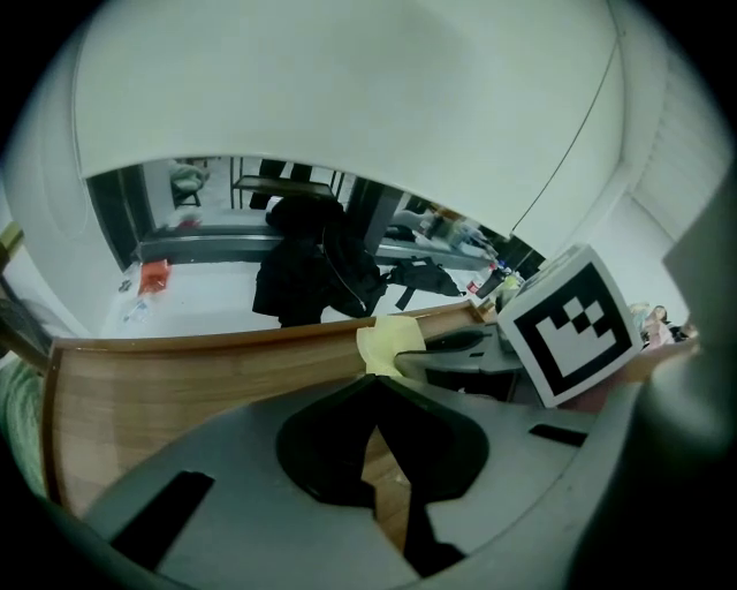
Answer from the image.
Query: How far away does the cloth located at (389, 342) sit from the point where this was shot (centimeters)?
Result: Around 18.3 cm.
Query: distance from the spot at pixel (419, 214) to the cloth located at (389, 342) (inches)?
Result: Around 49.6 in.
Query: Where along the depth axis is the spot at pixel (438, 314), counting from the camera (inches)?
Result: Around 10.3 in.
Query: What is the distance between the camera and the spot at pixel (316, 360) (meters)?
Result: Around 0.157 m.
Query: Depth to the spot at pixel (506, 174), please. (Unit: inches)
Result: Around 19.2 in.
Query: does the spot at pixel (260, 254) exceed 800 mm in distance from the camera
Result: No.
